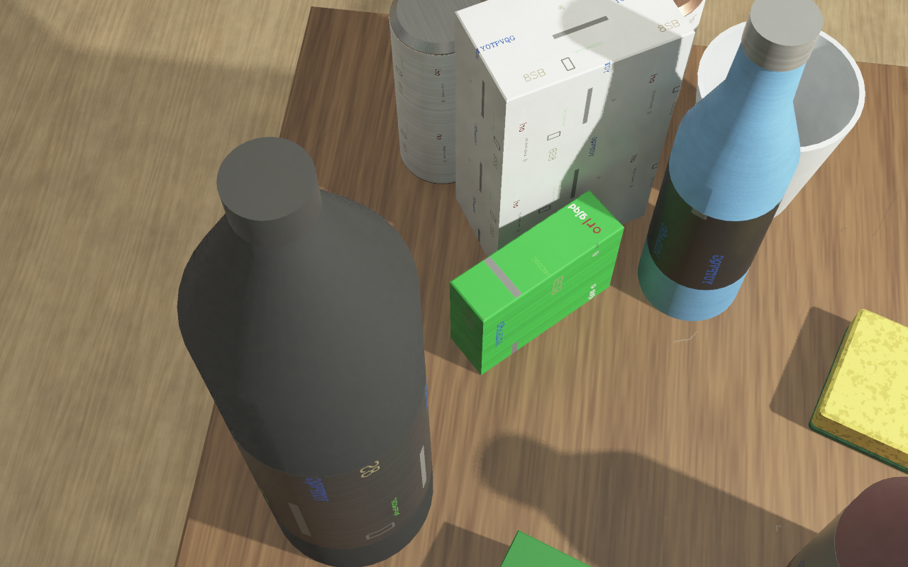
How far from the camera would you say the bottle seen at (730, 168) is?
21.1 inches

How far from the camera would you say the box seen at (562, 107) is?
21.8 inches

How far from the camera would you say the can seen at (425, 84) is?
24.4 inches

